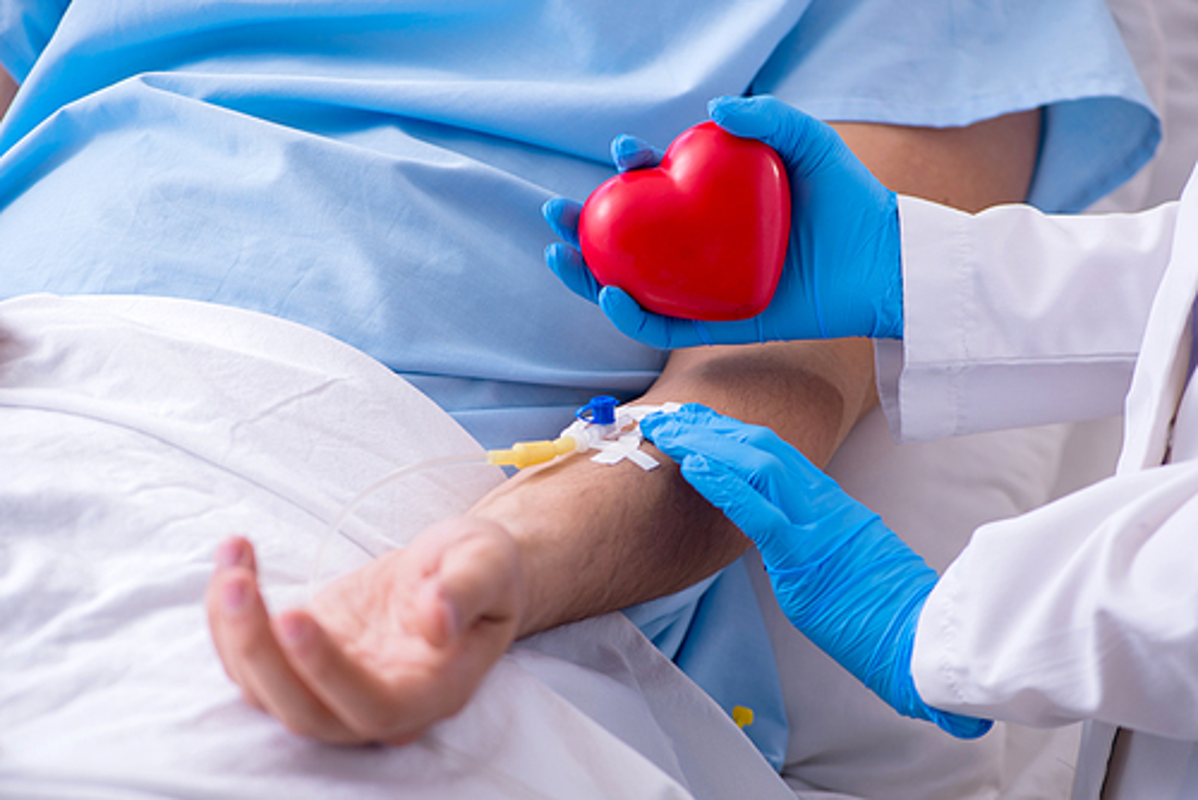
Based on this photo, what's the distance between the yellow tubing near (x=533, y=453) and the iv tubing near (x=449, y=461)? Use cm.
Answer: 3.6 centimeters.
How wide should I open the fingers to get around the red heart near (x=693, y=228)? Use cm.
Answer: 9.2 centimeters.
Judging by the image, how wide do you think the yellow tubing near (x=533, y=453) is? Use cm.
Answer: 0.9 centimeters.
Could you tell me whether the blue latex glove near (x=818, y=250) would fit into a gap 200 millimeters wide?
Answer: Yes.
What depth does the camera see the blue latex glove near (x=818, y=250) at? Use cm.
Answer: 54.5 centimeters.
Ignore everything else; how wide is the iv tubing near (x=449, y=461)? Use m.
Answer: 0.004 meters.
